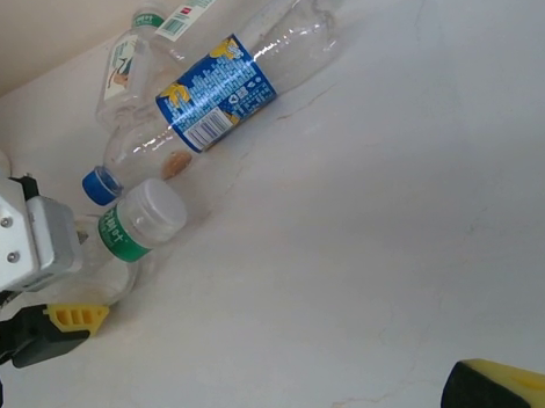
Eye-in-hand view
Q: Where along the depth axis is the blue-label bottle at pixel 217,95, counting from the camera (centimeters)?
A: 33.1
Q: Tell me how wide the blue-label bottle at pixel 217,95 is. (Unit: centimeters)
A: 5.5
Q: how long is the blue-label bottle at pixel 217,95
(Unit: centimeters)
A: 22.9
